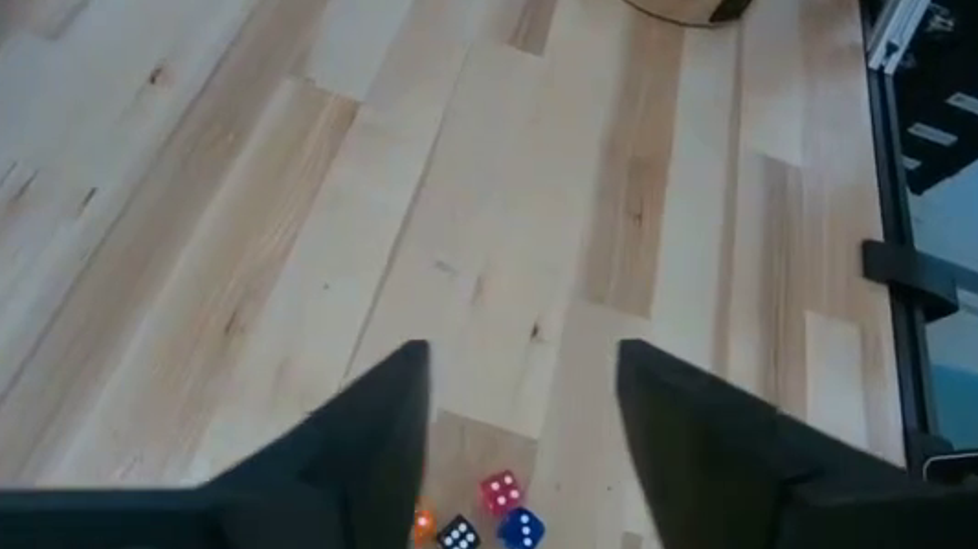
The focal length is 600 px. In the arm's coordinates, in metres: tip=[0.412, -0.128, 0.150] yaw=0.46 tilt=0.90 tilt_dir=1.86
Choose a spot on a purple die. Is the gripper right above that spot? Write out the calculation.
Purple die: pixel (520, 529)
Spot straight below the gripper: (425, 498)
Offset right in the image ≈ 0.035 m
Offset up in the image ≈ -0.013 m
Image right, in the arm's axes = (cos(yaw), sin(yaw)) = (cos(0.46), sin(0.46)) = (0.896, 0.444)
Image up, in the arm's axes = (-sin(yaw), cos(yaw)) = (-0.444, 0.896)
Move = offset right · image right + offset up · image up = 0.035 · (0.896, 0.444) + (-0.013) · (-0.444, 0.896) = (0.037, 0.004) m
New position = tip + move = (0.412, -0.128) + (0.037, 0.004) = (0.449, -0.124) m
Distance to move = √(0.037² + 0.004²) = 0.037 m
Lined up (within 0.02 m)? 0.037 ≥ 0.02, so no
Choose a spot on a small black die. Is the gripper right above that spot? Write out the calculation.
Small black die: pixel (459, 538)
Spot straight below the gripper: (425, 498)
Offset right in the image ≈ 0.012 m
Offset up in the image ≈ -0.017 m
Image right, in the arm's axes = (cos(yaw), sin(yaw)) = (cos(0.46), sin(0.46)) = (0.896, 0.444)
Image up, in the arm's axes = (-sin(yaw), cos(yaw)) = (-0.444, 0.896)
Move = offset right · image right + offset up · image up = 0.012 · (0.896, 0.444) + (-0.017) · (-0.444, 0.896) = (0.018, -0.010) m
New position = tip + move = (0.412, -0.128) + (0.018, -0.010) = (0.430, -0.138) m
Distance to move = √(0.018² + (-0.010)²) = 0.021 m
Lined up (within 0.02 m)? 0.021 ≥ 0.02, so no
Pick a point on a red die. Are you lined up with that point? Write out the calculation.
Red die: pixel (500, 485)
Spot straight below the gripper: (425, 498)
Offset right in the image ≈ 0.027 m
Offset up in the image ≈ 0.003 m
Image right, in the arm's axes = (cos(yaw), sin(yaw)) = (cos(0.46), sin(0.46)) = (0.896, 0.444)
Image up, in the arm's axes = (-sin(yaw), cos(yaw)) = (-0.444, 0.896)
Move = offset right · image right + offset up · image up = 0.027 · (0.896, 0.444) + 0.003 · (-0.444, 0.896) = (0.023, 0.015) m
New position = tip + move = (0.412, -0.128) + (0.023, 0.015) = (0.435, -0.113) m
Distance to move = √(0.023² + 0.015²) = 0.027 m
Lined up (within 0.02 m)? 0.027 ≥ 0.02, so no
